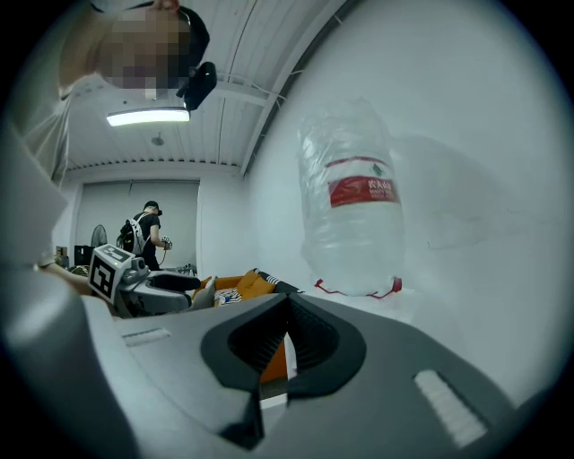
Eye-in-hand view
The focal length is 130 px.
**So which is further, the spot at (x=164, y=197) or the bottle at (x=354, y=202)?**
the spot at (x=164, y=197)

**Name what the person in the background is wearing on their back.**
A backpack.

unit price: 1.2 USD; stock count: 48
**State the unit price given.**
1.2 USD

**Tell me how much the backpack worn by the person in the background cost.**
Can't tell from the photo.

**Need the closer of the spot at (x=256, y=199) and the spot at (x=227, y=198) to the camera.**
the spot at (x=256, y=199)

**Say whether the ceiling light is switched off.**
No, the ceiling light is on.

